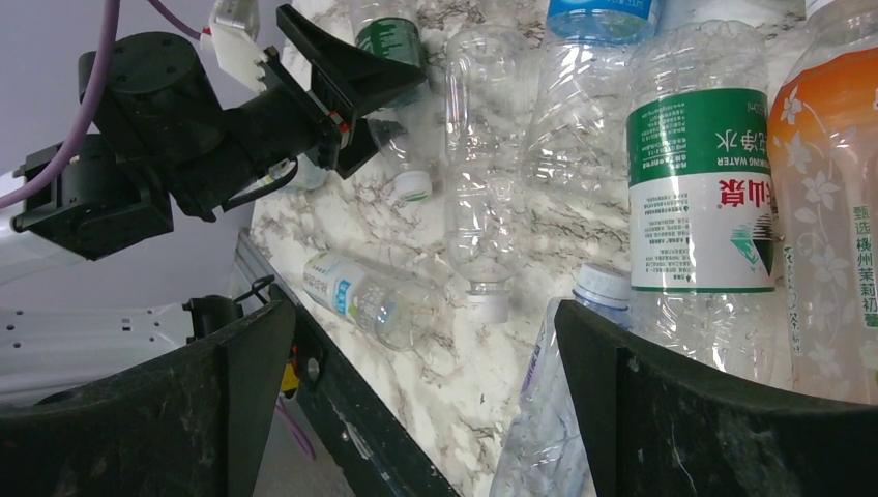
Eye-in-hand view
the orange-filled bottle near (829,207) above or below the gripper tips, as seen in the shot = above
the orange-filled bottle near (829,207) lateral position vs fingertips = right by 15.3 cm
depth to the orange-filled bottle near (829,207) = 16.7 cm
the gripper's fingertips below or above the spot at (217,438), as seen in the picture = above
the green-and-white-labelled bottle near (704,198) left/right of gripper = right
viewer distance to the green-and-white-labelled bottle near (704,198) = 19.8 cm
